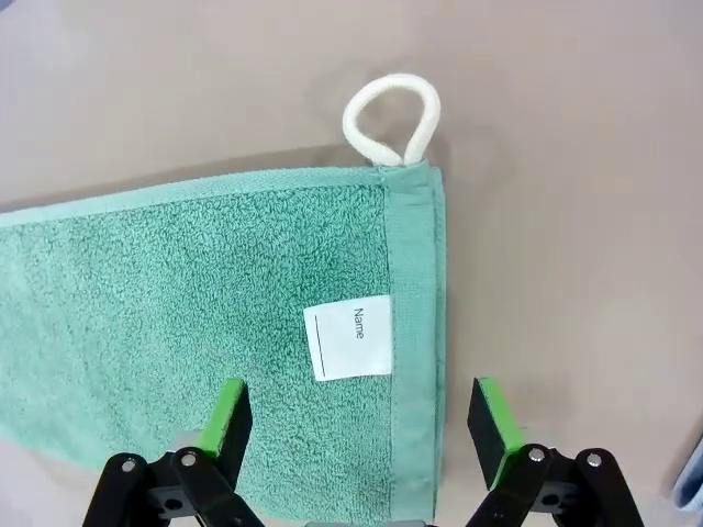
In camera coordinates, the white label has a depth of 6 inches.
